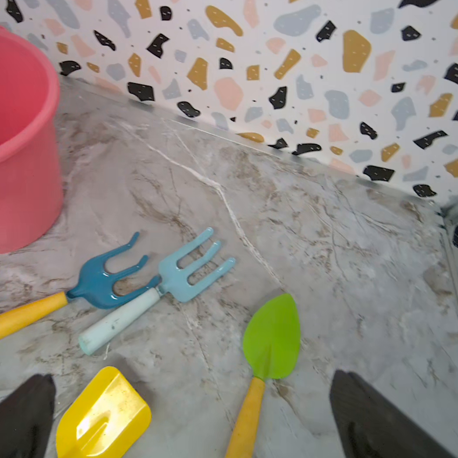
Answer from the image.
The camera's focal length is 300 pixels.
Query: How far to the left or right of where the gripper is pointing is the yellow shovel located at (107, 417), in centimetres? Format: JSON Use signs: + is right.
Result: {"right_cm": -9.3}
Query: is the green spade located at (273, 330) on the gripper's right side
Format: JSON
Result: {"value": true}
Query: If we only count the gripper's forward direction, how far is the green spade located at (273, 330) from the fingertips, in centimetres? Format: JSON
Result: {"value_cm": 22.3}
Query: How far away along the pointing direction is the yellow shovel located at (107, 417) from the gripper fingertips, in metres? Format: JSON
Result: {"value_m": 0.124}
